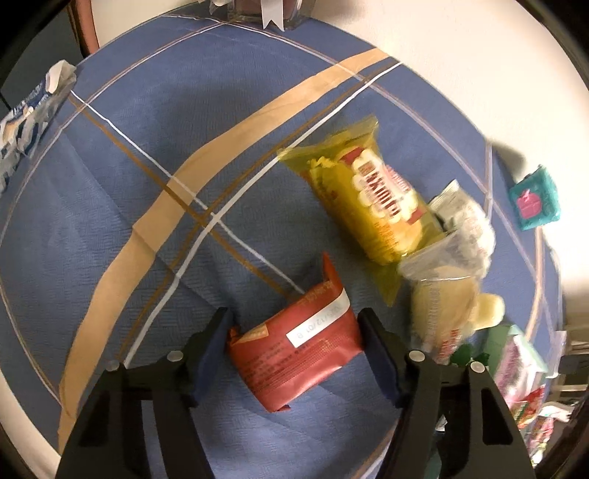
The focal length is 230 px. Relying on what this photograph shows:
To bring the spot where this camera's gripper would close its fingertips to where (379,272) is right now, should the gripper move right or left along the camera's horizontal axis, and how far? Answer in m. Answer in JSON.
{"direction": "right", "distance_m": 0.052}

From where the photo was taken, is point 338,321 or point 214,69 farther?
point 214,69

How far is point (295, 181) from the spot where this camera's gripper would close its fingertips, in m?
0.083

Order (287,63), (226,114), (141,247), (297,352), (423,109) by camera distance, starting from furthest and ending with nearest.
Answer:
(423,109)
(287,63)
(226,114)
(141,247)
(297,352)

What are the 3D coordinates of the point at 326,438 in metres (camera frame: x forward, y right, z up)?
(0.112, 0.022, -0.124)

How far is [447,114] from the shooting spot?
0.711ft

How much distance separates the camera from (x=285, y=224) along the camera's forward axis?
0.136 meters

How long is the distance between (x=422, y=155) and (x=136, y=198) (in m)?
0.243

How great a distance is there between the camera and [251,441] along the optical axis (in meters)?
0.103

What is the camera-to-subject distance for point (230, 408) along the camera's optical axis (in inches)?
4.20

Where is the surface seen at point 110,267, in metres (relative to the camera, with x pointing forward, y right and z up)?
(0.108, -0.115, -0.009)

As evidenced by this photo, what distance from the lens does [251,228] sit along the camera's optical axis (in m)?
0.132

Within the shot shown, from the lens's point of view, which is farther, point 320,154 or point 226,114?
point 226,114

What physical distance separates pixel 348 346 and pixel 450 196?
0.170m

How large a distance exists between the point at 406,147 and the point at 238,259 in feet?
0.582

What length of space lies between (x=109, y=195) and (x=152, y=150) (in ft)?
0.150

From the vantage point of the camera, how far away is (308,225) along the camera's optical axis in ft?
0.458

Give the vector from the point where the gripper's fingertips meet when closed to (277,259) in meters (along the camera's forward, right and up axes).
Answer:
(0.001, -0.009, 0.031)

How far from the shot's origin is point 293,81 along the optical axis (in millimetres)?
169

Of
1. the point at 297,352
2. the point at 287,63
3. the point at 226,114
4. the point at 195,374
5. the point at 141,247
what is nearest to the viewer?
the point at 195,374

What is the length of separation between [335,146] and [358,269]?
3.00 inches

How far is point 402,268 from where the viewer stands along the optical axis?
109 mm

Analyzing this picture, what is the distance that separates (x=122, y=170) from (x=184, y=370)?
5.65 inches

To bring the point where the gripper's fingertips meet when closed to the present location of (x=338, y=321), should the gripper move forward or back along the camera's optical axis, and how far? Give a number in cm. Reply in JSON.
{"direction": "back", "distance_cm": 3.2}

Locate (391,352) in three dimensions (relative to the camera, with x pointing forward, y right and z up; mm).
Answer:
(76, 38, -39)

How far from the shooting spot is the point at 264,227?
0.437ft
